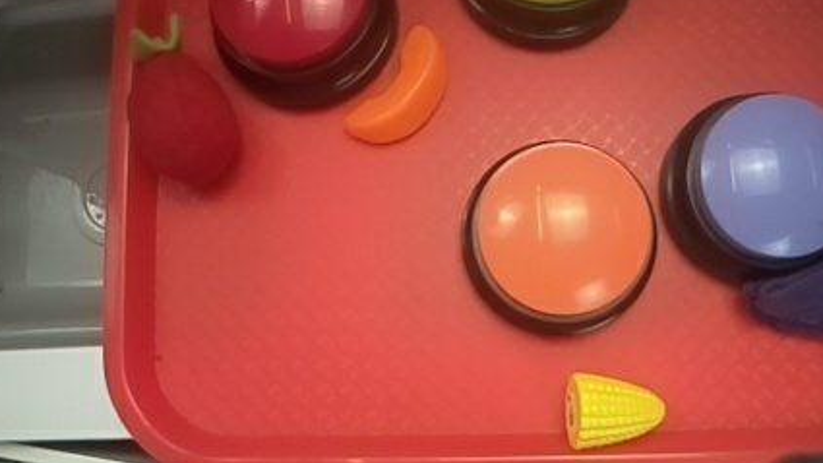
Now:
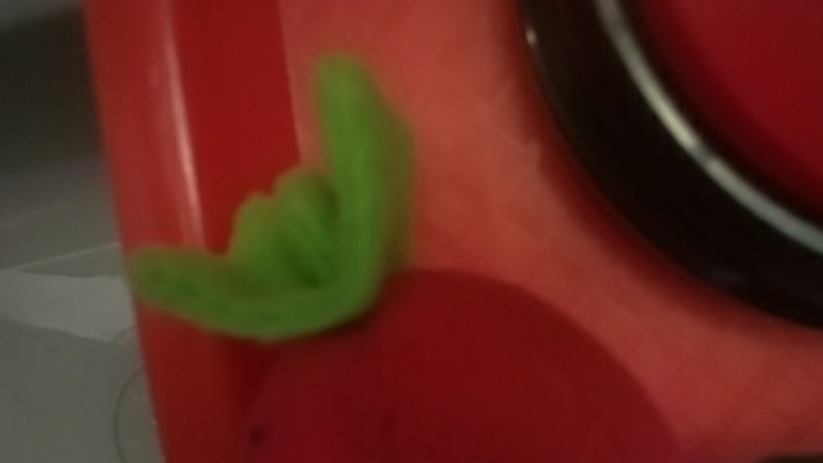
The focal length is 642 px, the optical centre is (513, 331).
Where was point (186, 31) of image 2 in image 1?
[139, 17]
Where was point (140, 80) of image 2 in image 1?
[127, 25]
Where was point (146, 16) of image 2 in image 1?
[131, 13]
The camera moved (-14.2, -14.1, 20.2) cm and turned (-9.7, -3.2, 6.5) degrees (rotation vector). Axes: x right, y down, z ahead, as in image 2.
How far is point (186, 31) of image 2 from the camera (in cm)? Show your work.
In image 1: (139, 17)
Lens distortion: too large to triangulate
Depth by eye: about 6.3 cm
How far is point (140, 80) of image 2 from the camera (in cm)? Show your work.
In image 1: (127, 25)
Lens distortion: too large to triangulate
Depth by eye: about 6.1 cm
